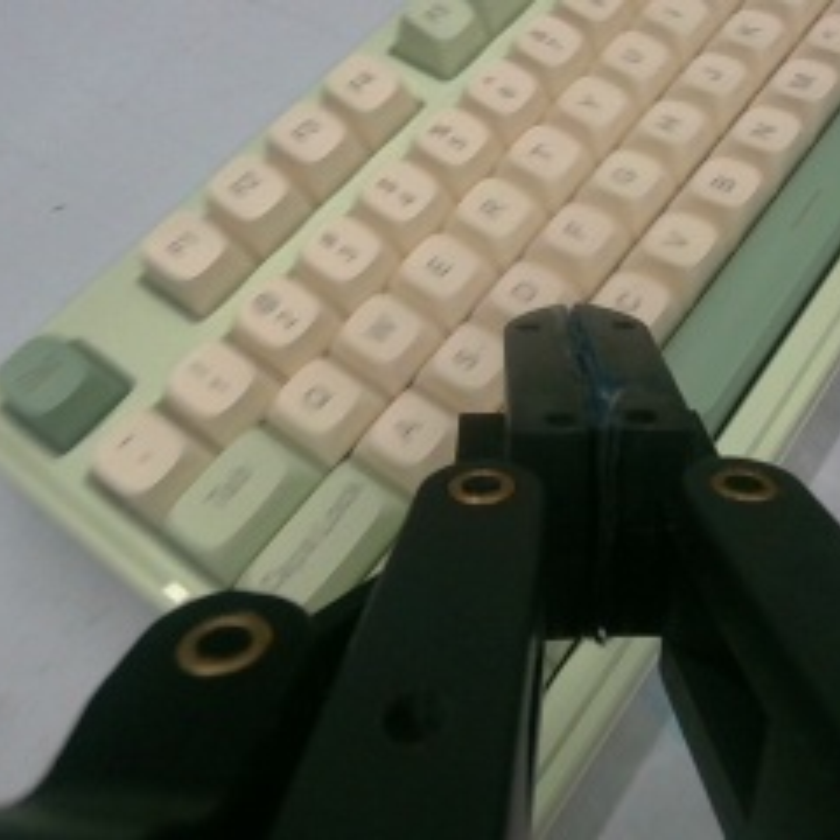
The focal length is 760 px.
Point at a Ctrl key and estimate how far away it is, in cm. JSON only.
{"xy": [61, 390], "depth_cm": 14.6}
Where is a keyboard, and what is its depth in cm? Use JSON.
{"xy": [673, 162], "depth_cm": 17.1}
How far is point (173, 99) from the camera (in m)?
0.238
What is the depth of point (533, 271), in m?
0.158
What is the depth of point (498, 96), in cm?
17.6
